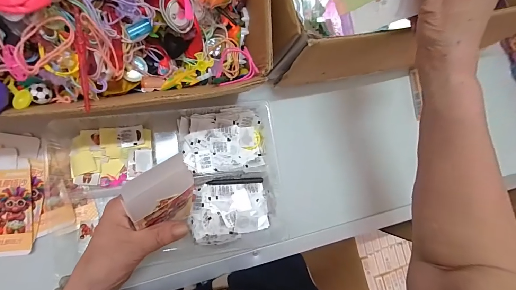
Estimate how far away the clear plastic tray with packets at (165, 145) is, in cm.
39.1
